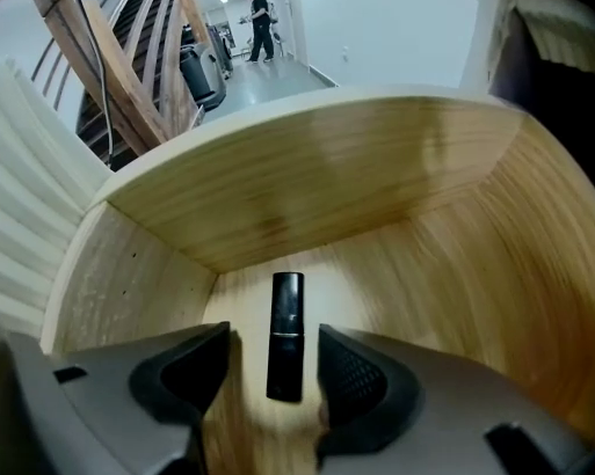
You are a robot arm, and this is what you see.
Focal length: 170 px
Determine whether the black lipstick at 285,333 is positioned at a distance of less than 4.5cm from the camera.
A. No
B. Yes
A.
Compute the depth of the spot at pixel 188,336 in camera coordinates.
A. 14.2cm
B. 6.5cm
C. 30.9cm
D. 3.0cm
B.
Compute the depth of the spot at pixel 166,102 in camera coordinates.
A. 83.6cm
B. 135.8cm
A.
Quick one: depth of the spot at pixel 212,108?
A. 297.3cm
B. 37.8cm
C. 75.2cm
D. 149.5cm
D.
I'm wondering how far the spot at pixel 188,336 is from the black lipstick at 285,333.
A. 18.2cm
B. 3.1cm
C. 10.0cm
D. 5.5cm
D.
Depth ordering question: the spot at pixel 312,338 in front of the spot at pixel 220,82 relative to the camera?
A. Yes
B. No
A.
